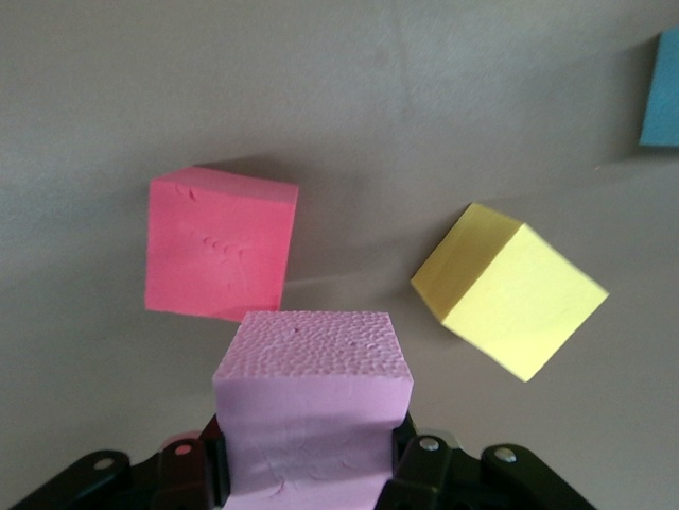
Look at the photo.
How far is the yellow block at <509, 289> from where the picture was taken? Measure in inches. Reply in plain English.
Along the camera's viewing axis, the yellow block at <509, 289> is 7.8 in out.
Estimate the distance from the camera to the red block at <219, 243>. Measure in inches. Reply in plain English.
From the lens, the red block at <219, 243> is about 7.2 in away.
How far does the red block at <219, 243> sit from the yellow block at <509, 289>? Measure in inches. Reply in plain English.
The yellow block at <509, 289> and the red block at <219, 243> sit about 5.4 in from each other.
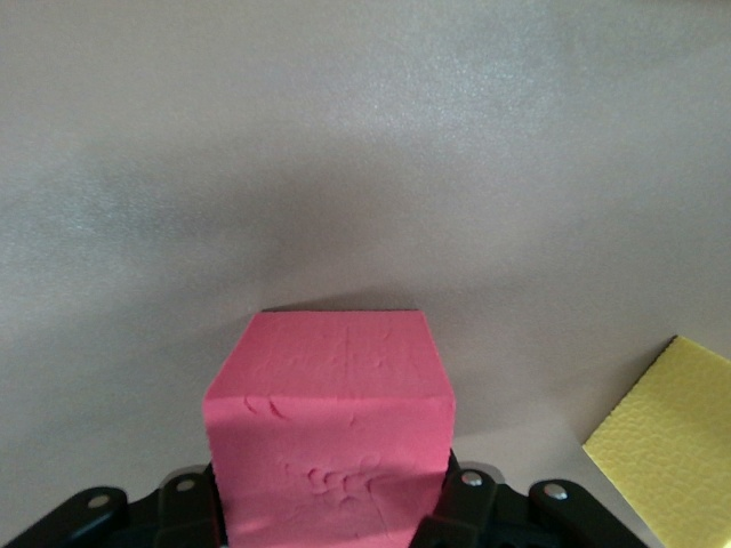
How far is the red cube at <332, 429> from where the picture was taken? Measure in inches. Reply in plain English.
Along the camera's viewing axis, the red cube at <332, 429> is 4.3 in out.
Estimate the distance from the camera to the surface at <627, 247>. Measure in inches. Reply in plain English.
From the lens, the surface at <627, 247> is about 6.4 in away.
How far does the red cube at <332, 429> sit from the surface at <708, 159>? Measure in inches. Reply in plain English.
The surface at <708, 159> and the red cube at <332, 429> sit about 6.2 in from each other.
